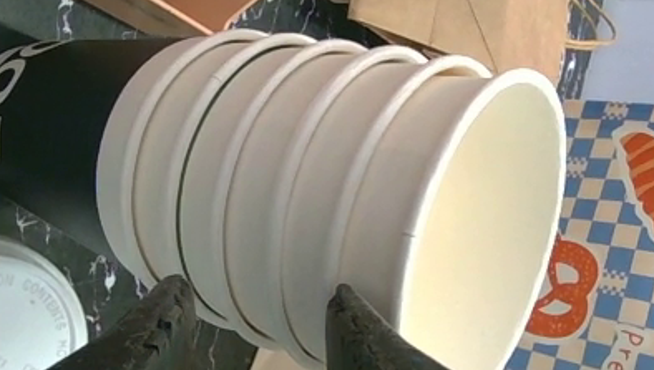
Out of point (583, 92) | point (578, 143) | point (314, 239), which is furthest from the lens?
point (583, 92)

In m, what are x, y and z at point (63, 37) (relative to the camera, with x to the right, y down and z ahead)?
(-0.107, -0.060, 0.286)

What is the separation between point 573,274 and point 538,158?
0.600ft

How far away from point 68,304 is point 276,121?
0.479 feet

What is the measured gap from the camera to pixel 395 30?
416 mm

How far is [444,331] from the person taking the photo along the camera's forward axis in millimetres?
194

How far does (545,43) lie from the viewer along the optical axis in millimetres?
613

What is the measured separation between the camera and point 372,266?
0.143m

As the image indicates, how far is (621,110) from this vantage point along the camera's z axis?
0.388 meters

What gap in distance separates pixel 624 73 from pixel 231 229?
0.872m

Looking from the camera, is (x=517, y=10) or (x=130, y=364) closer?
(x=130, y=364)

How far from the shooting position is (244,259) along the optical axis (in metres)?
0.163

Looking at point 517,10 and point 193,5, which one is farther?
point 517,10

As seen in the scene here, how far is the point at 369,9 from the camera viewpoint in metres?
0.405

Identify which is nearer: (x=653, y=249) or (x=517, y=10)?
(x=653, y=249)

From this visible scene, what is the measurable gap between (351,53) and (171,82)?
0.158ft

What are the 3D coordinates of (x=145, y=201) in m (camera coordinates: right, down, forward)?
(-0.047, 0.004, 0.181)

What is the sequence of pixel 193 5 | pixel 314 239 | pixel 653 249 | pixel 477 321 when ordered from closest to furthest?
1. pixel 314 239
2. pixel 477 321
3. pixel 193 5
4. pixel 653 249

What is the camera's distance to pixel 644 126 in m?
0.375

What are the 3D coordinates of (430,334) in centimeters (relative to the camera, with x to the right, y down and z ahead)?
(2.7, 3.9, 19.0)

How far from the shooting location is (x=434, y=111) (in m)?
0.149

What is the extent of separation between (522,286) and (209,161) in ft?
0.322

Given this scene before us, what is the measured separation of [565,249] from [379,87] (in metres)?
0.244
